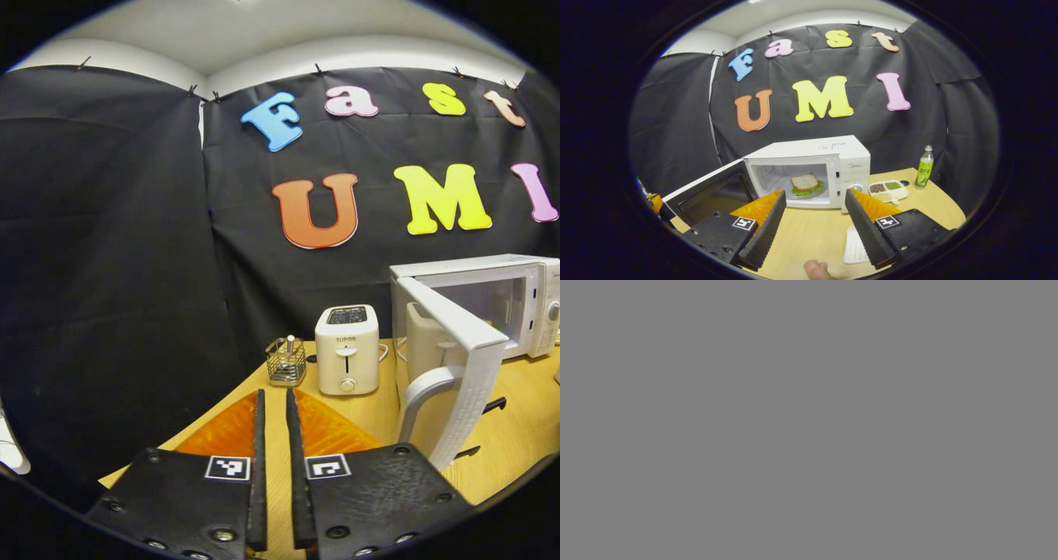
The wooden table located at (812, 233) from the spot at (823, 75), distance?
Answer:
around 91.8 centimeters
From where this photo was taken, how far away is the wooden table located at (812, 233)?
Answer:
around 28.6 centimeters
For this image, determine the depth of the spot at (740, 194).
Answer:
around 35.3 centimeters
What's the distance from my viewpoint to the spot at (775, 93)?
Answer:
around 73.0 centimeters
